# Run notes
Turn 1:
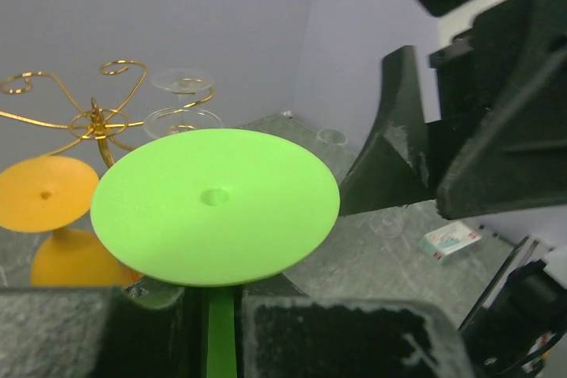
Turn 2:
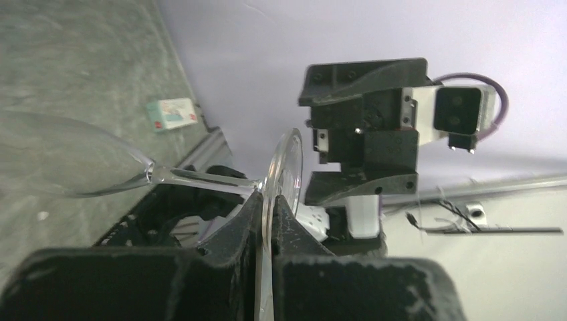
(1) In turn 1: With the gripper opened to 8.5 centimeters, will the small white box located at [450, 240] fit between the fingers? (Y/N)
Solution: Y.
